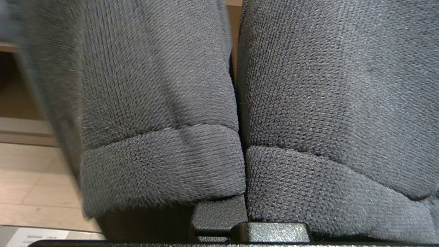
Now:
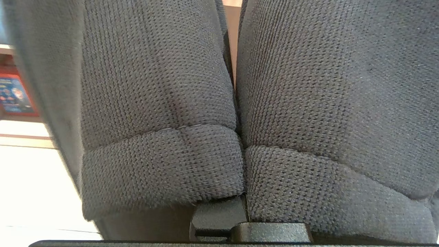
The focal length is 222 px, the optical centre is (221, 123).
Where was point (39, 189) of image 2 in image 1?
out of view
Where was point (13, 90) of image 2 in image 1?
out of view
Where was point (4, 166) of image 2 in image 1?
out of view
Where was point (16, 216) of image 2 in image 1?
out of view
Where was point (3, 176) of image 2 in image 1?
out of view
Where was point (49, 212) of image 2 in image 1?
out of view
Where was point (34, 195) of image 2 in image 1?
out of view
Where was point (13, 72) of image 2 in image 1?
out of view
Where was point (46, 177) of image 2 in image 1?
out of view
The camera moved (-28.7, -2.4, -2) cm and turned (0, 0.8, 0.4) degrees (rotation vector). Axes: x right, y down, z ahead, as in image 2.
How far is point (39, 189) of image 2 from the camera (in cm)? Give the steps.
Same point in image 1: out of view, so can't triangulate
Estimated depth ~ 76.3 cm
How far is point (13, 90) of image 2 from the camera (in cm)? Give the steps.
Same point in image 1: out of view, so can't triangulate
Estimated depth ~ 83.5 cm
